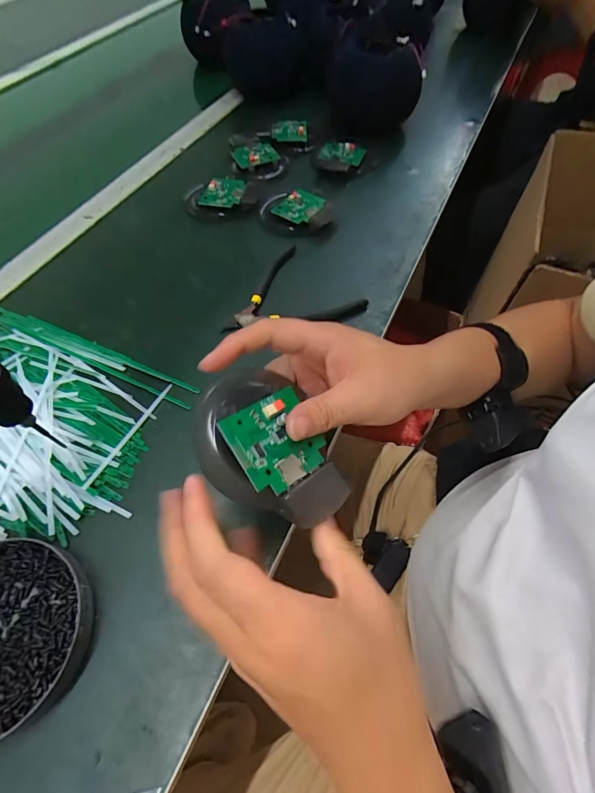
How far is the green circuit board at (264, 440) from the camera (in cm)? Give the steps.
Edges: (252, 403), (300, 482)
Actual size ≈ 5.6 cm
Apparent size = sqrt((300 - 252)^2 + (482 - 403)^2) = 92 px
Focal length ≈ 380 px
Depth = focal length * actual size / apparent size = 380 * 5.6 / 92 = 23.1 cm
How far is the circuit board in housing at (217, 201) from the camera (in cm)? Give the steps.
Edges: (184, 202), (260, 194)
Actual size ≈ 9.9 cm
Apparent size = sqrt((260 - 184)^2 + (202 - 194)^2) = 76 px
Depth = focal length * actual size / apparent size = 380 * 9.9 / 76 = 49.5 cm
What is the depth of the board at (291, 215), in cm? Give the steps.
Edges: (259, 212), (332, 212)
Actual size ≈ 9.2 cm
Apparent size = 332 - 259 = 73 px
Depth = focal length * actual size / apparent size = 380 * 9.2 / 73 = 47.9 cm
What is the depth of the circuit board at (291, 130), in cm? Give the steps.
Edges: (270, 132), (307, 132)
Actual size ≈ 5.8 cm
Apparent size = 307 - 270 = 37 px
Depth = focal length * actual size / apparent size = 380 * 5.8 / 37 = 59.6 cm
